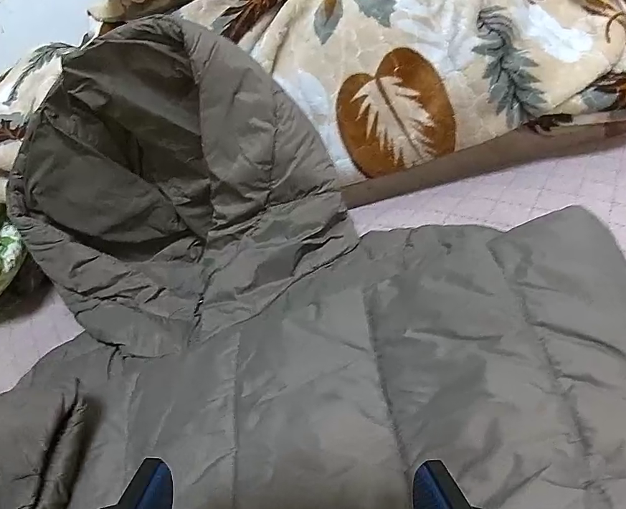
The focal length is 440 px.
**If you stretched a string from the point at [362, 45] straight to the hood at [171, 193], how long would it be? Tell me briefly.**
Roughly 0.226 m.

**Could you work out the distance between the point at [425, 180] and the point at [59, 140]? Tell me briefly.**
Estimated: 0.338 m.

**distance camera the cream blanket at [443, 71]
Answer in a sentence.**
The depth is 0.363 m.

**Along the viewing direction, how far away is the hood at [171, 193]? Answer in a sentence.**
I'd say 0.371 m.

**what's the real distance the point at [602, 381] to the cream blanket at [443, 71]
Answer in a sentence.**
My estimate is 0.308 m.

